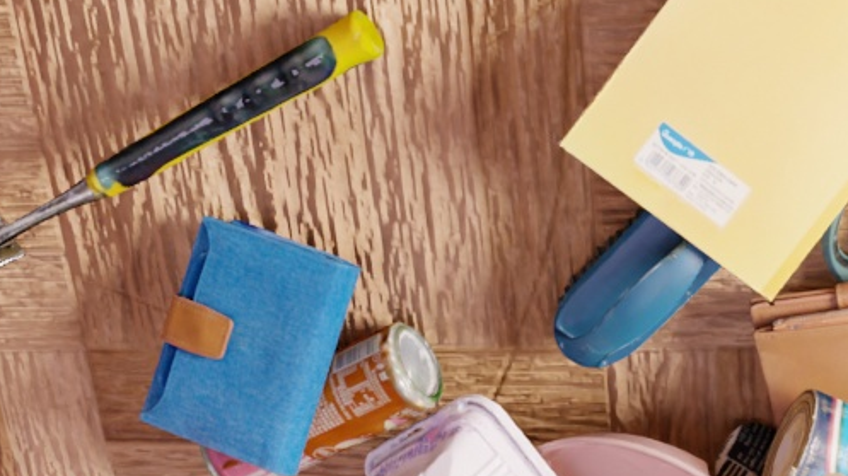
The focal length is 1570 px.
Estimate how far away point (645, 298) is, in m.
0.862
